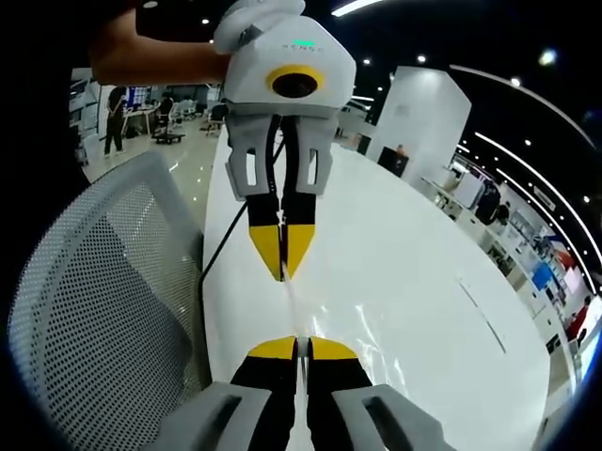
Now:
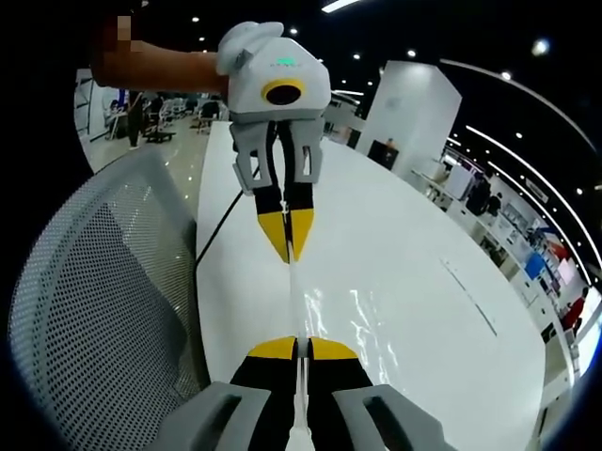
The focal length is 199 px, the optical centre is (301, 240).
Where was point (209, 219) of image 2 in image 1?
[217, 226]
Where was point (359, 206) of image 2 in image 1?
[369, 215]
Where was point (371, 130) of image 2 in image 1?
[381, 136]
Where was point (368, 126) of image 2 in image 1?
[378, 132]
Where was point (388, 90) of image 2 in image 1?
[398, 96]
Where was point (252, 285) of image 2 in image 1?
[259, 297]
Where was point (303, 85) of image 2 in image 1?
moved
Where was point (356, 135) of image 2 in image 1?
[366, 141]
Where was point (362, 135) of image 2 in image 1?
[372, 141]
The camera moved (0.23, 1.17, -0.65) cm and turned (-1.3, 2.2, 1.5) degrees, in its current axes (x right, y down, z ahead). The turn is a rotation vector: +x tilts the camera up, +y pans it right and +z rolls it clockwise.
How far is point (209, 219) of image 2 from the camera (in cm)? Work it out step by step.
In image 1: (217, 226)
Lens distortion: too large to triangulate
Depth by eye ≈ 33.4 cm
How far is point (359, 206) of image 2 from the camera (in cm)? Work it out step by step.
In image 1: (369, 215)
Lens distortion: small
Without the rotation = (369, 215) rotated by (1.3, -2.2, -1.5) degrees = (360, 209)
Parallax in y = 209 - 206 = 3 px, too small to triangulate
Depth by eye ≈ 57.8 cm
